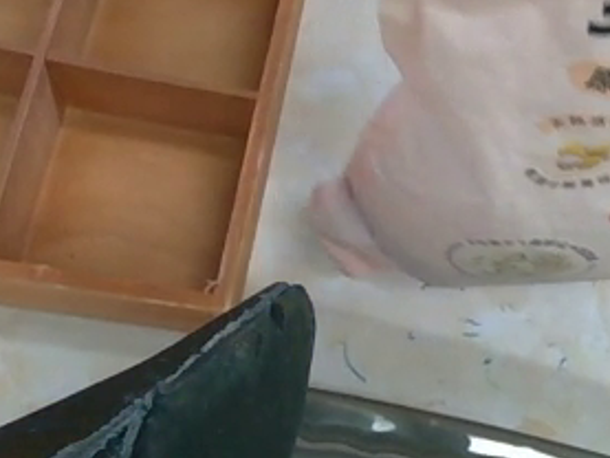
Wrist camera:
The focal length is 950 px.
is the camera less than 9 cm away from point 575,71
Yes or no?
no

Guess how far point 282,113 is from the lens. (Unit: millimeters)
451

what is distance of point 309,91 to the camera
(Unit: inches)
17.9

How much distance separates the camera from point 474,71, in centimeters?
19.4

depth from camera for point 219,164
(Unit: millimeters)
438

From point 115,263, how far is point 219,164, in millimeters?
59

